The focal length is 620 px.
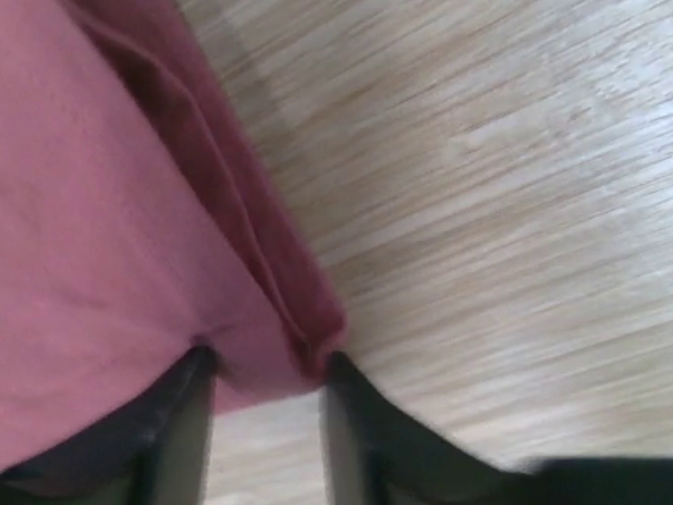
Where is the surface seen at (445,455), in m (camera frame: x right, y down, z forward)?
(0.015, 0.028, 0.085)

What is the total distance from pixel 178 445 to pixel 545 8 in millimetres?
102

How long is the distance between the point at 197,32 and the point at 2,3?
39 mm

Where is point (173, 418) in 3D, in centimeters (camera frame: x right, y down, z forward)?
(-2.7, 2.8, 10.0)

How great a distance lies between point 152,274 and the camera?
0.14 metres

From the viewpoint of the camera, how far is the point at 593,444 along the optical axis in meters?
0.15

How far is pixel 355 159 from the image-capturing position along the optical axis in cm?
13.2

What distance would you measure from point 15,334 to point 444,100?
0.12m

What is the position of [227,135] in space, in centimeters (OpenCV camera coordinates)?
(-2.3, -2.4, 12.9)

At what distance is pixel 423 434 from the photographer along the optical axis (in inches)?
3.67

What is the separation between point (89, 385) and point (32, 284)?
0.101 ft

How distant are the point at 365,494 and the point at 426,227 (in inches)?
2.42

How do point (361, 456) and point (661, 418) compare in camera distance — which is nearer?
point (361, 456)

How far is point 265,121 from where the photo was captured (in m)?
0.13

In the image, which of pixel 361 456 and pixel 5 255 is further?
pixel 5 255

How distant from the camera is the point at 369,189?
13.3 centimetres

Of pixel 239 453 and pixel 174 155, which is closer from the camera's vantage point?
pixel 174 155

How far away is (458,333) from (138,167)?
3.14 inches

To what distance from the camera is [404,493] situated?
2.62 inches

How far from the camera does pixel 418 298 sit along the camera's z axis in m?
0.14

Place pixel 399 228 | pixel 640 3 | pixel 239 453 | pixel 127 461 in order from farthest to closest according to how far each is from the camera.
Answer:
pixel 239 453 > pixel 399 228 > pixel 640 3 > pixel 127 461

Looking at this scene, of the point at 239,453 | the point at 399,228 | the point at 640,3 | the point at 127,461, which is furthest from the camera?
the point at 239,453

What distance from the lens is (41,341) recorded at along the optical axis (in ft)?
0.49
